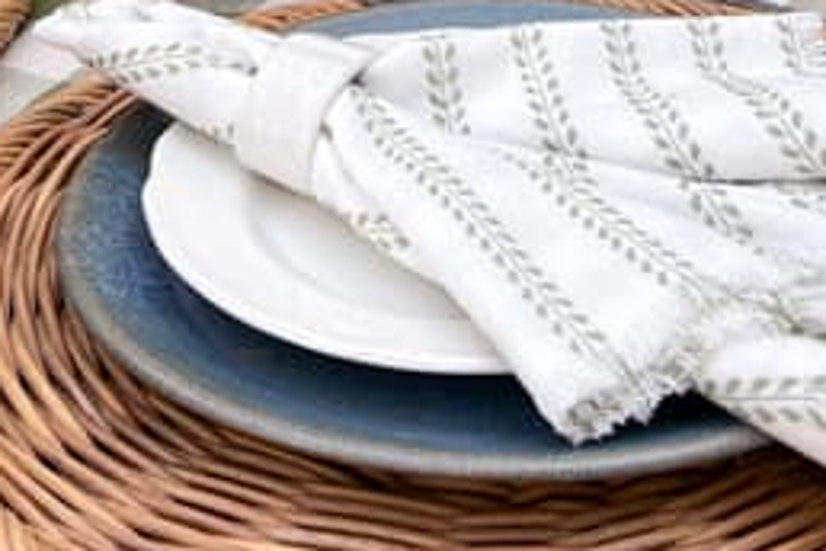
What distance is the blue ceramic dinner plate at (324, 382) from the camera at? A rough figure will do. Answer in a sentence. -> It's roughly 31 in from the lens.
